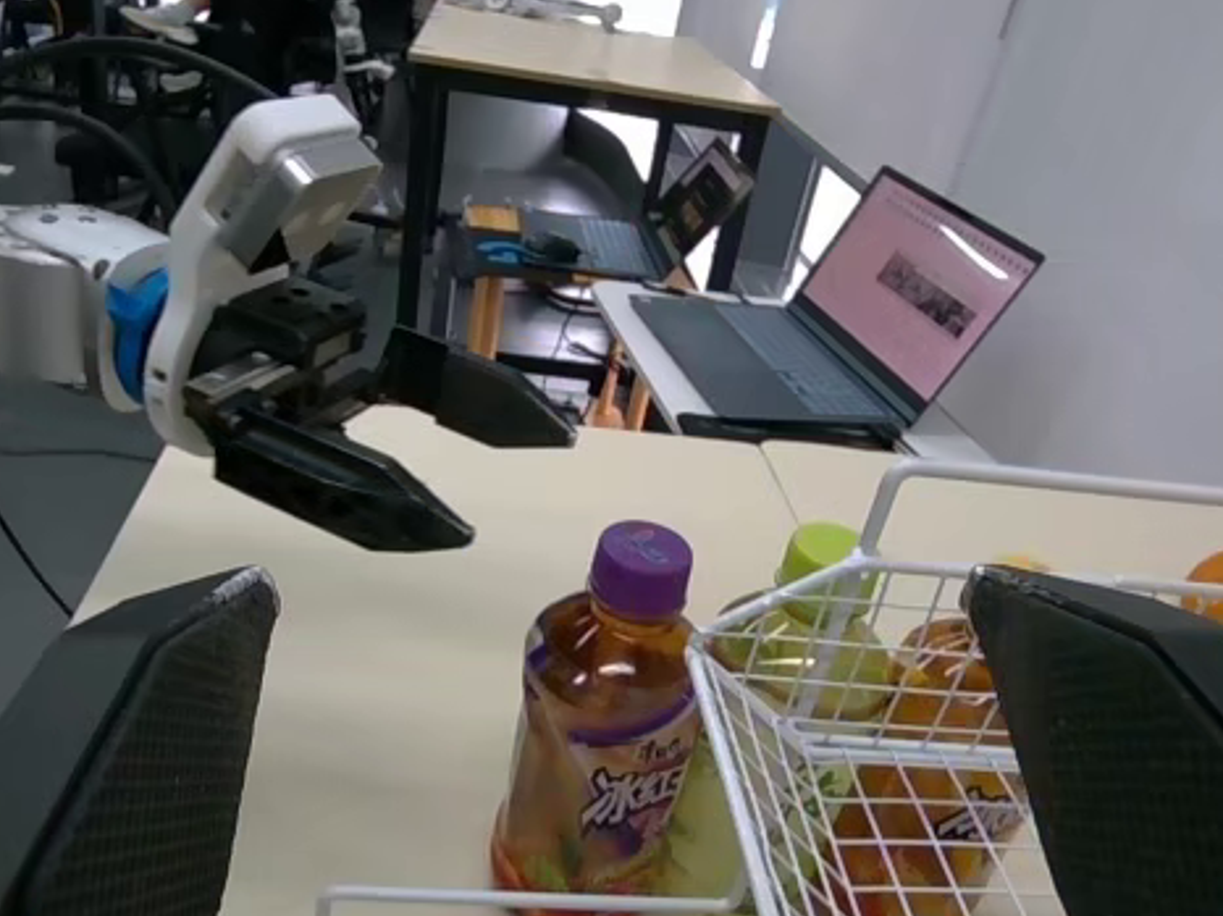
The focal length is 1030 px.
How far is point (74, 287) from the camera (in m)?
0.317
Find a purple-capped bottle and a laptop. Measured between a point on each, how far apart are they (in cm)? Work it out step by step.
Purple-capped bottle: at (607, 733), depth ≈ 31.1 cm
Laptop: at (917, 276), depth ≈ 115.9 cm
Gap across the image ≈ 51.7 cm
Depth gap = 115.9 − 31.1 = 84.8 cm
Total distance = √(gap across the image² + depth gap²) = √(51.7² + 84.8²) = 99.3 cm
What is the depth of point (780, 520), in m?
0.646
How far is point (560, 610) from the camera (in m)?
0.333
